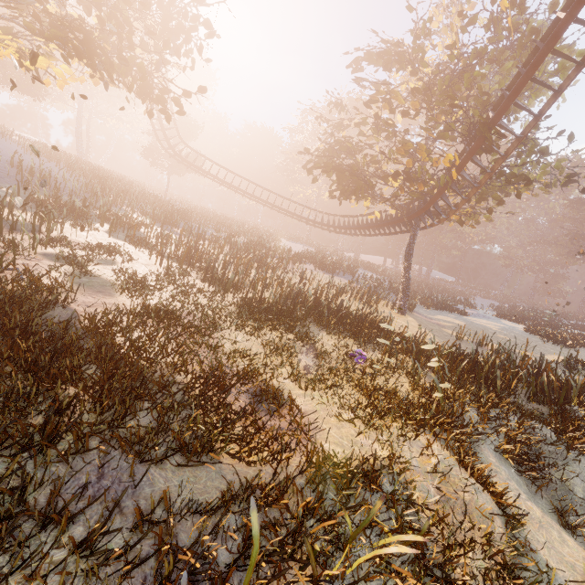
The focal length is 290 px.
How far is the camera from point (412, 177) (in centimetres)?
1702

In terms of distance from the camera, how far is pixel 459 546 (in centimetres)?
443

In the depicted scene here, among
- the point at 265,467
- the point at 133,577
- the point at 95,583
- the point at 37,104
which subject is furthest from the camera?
the point at 37,104

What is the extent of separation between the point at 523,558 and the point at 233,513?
16.8 feet

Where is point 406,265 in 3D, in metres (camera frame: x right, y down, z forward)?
(8.30, -1.97, 21.33)

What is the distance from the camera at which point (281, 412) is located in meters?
5.87

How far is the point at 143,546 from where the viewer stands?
2955mm

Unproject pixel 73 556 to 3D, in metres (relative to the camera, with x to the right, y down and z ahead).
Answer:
(-2.01, 2.42, 2.69)

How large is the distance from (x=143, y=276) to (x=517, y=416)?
1242 centimetres

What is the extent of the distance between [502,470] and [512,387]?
17.4ft

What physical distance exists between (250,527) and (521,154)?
732 inches

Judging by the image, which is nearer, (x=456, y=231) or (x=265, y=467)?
(x=265, y=467)

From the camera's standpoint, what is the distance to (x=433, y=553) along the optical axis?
4.02 m

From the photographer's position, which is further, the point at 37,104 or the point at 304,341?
the point at 37,104

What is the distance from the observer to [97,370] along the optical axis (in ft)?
17.1

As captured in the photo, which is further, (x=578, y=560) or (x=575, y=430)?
(x=575, y=430)

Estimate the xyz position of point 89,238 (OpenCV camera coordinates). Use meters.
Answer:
(-8.90, -2.38, 12.80)

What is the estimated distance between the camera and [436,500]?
199 inches

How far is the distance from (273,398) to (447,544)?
383cm

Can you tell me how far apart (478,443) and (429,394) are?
81.5 inches

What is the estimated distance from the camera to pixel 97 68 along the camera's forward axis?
30.6 feet

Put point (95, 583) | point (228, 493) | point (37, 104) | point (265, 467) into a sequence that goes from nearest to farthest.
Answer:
point (95, 583)
point (228, 493)
point (265, 467)
point (37, 104)

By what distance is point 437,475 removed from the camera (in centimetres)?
551
